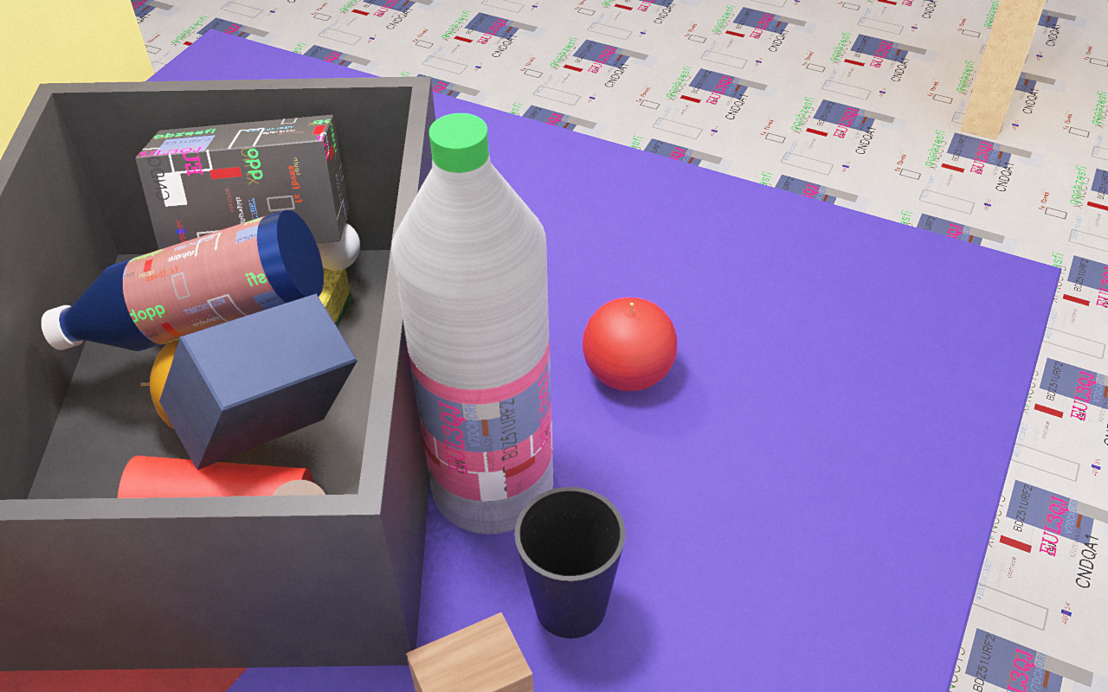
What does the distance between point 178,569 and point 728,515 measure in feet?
1.209

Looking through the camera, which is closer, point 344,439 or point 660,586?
point 660,586

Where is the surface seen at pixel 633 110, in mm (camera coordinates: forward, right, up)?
(2605, 183, 545)

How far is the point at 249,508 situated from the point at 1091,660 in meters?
1.483

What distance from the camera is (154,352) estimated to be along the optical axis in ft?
2.952

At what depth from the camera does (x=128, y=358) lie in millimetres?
896

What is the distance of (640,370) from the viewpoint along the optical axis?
82.8cm

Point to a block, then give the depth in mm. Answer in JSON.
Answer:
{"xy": [254, 379], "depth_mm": 697}

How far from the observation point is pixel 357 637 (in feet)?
2.262

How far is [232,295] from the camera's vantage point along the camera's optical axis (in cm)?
75.4

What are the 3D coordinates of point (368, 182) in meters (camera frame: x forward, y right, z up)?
(0.921, -0.152, 0.134)

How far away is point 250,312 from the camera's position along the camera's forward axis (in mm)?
768

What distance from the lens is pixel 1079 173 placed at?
242.5cm

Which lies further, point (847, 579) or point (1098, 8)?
point (1098, 8)

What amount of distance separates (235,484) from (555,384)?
25.9 centimetres

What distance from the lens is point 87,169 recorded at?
0.910 metres

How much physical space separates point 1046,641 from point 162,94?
1.470 metres

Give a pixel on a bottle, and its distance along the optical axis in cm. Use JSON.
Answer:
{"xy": [193, 285], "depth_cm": 75.5}

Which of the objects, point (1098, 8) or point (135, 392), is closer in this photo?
point (135, 392)
